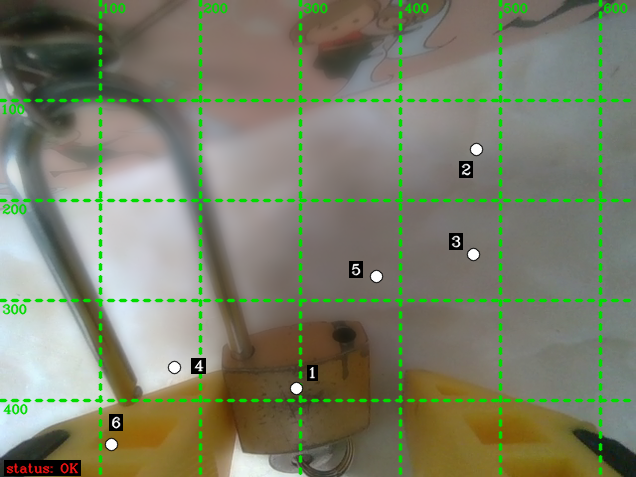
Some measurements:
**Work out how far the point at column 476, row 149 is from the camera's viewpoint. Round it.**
0.09 m

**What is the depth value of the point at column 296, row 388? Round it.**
0.08 m

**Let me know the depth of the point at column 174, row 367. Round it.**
0.11 m

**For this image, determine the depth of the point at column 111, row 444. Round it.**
0.07 m

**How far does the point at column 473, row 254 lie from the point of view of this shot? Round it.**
0.09 m

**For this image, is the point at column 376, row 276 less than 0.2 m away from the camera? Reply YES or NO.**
YES

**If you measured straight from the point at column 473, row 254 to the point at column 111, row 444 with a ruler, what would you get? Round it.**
0.08 m

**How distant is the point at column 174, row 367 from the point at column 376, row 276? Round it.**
0.06 m

